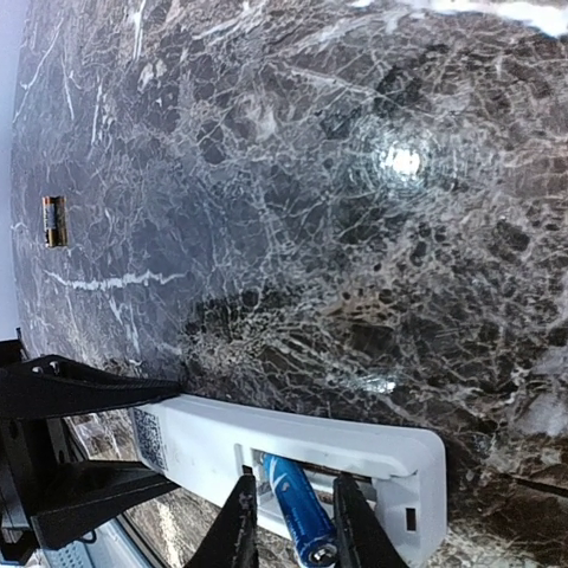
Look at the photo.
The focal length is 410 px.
Input: Left or right of the gripper: the QR code?
Output: left
Input: how far ahead of the gripper tips is the QR code along its axis
Write numbers in words.
Output: fifty-eight millimetres
